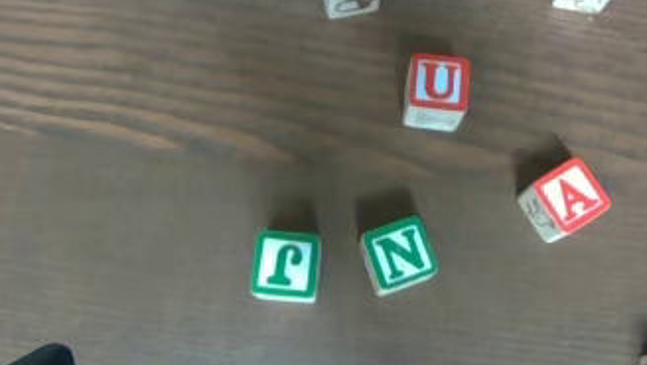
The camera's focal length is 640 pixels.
- viewer distance to the surface at (101, 2) (cm): 38
- farther from viewpoint the surface at (405, 265) vs the surface at (170, 150): surface at (170, 150)
- distance from camera to the surface at (371, 111) (cm): 36
- camera-to-surface at (478, 356) distance (cm): 32
- the surface at (608, 156) distance from lens (cm): 35
- the surface at (56, 44) distance from lens (cm): 37
- measured distance the surface at (405, 265) to the surface at (371, 111) (cm): 9
